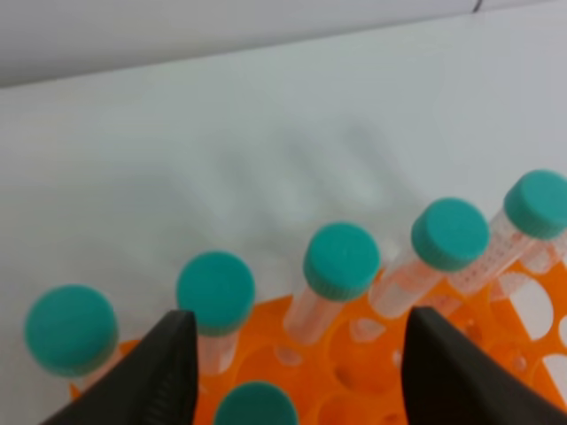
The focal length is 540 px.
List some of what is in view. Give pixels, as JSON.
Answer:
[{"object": "rack", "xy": [354, 390]}]

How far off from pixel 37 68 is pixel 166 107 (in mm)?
90

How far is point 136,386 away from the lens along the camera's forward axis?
88 millimetres

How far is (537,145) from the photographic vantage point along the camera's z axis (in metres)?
0.367

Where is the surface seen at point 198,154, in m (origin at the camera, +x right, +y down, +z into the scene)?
(-0.057, -0.038, 0.340)

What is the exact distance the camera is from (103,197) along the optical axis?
1.034 feet

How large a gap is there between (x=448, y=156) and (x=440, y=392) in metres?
0.285

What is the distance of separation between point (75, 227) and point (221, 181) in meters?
0.087

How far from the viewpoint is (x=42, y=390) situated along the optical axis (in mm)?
254

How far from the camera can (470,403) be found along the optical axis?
83 millimetres

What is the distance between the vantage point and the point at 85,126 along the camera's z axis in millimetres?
340

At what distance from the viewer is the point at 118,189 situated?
0.320 metres

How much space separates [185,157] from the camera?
0.337m

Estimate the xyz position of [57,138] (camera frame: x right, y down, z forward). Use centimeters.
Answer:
(-14.2, -4.6, 33.3)

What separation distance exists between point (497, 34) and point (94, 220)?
0.332 meters
